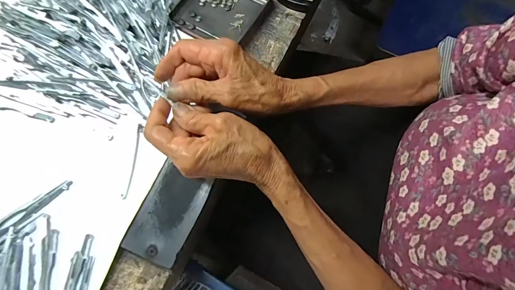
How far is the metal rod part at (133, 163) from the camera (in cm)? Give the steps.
Opposite edges: (141, 124), (123, 199)
Physical size ~ 8.0 cm
Size in pixels = sqrt((141 - 123)**2 + (199 - 124)**2) = 77 px
Focal length ~ 310 px
Distance from the camera = focal length * physical size / size in pixels = 310 * 8.0 / 77 = 32.2 cm
